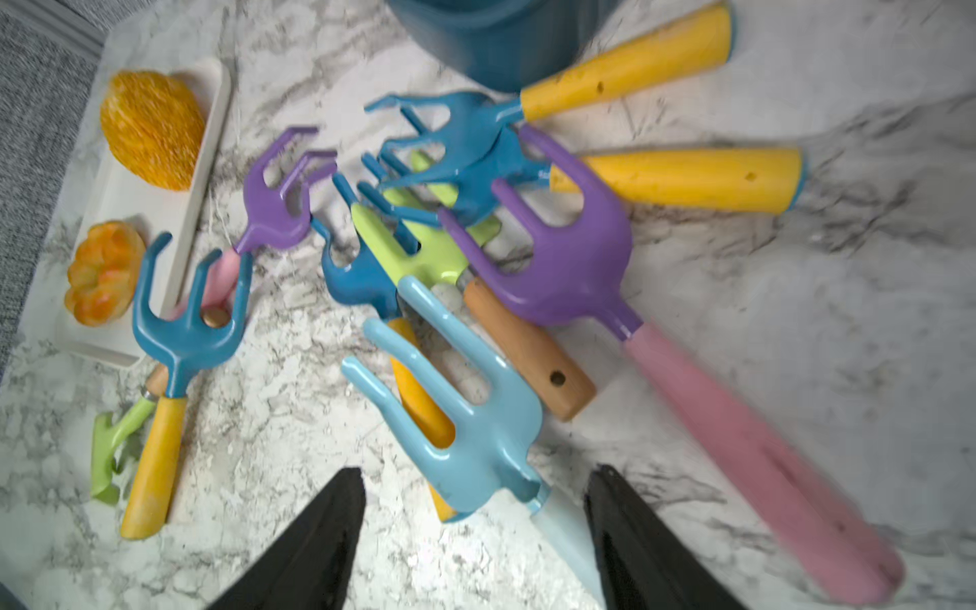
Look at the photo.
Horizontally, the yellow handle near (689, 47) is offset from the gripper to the right.
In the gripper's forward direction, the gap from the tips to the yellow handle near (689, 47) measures 0.138 m.
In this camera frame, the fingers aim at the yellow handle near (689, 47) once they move up.
